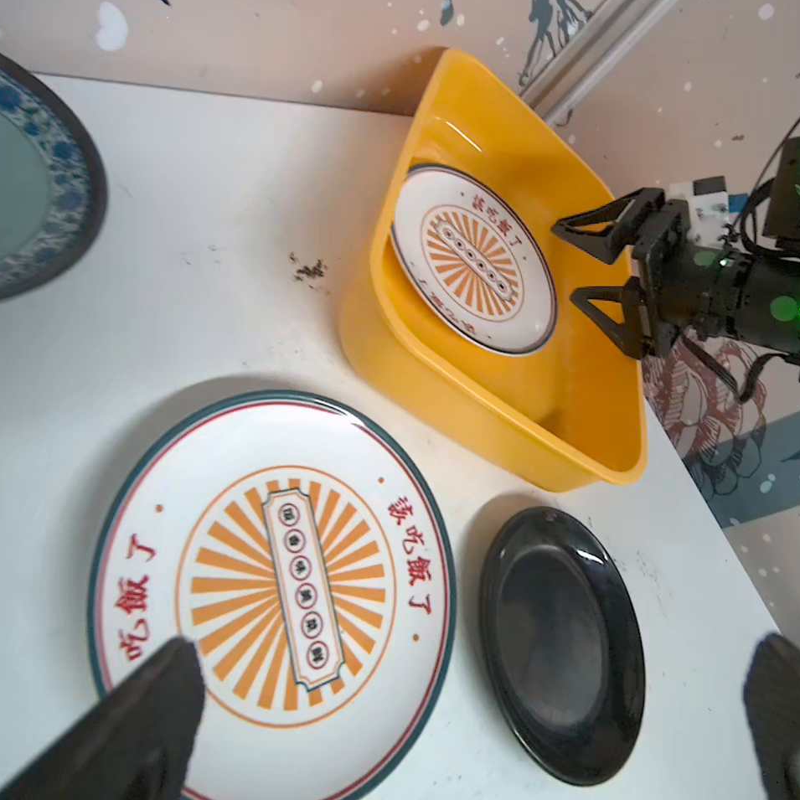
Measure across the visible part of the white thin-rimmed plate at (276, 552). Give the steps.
True span ≈ 17.7 cm
Edge pixels: (156, 444), (397, 762)
Span in the image = √((397 - 156)² + (762 - 444)²) = 399 px
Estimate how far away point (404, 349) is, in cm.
31.5
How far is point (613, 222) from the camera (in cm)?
41.4
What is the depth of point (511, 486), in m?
0.415
